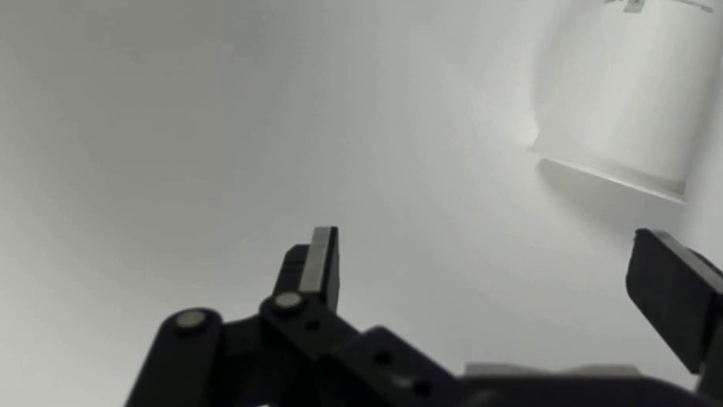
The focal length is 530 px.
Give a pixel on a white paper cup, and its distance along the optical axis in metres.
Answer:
(634,89), 0.226 metres

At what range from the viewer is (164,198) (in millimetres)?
323

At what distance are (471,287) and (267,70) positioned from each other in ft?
0.58

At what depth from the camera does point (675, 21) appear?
0.22 metres

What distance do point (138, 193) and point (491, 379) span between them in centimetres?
28.4

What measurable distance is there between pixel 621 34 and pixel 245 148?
20.3cm

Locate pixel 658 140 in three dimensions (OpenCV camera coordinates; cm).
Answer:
(12.7, -2.7, 22.4)

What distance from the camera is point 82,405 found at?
1.252ft

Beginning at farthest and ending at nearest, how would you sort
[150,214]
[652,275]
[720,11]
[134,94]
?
[150,214]
[134,94]
[720,11]
[652,275]

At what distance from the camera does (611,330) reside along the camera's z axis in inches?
13.25

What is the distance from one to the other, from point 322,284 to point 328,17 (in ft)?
0.64

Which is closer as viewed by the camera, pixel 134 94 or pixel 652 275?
pixel 652 275

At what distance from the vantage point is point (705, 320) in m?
0.12

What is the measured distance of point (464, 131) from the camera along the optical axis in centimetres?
29.8

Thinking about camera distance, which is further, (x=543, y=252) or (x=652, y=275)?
(x=543, y=252)

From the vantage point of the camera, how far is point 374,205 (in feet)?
1.04

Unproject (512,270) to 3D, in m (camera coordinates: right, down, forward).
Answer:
(0.093, 0.041, 0.326)

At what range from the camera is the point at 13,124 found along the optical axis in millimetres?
313
